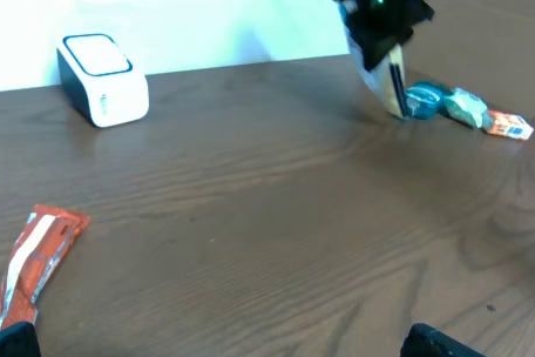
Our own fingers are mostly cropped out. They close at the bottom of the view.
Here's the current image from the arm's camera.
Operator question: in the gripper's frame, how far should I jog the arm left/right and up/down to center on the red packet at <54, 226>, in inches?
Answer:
6.0 inches left; 3.9 inches down
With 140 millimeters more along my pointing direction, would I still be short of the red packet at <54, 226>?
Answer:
Yes
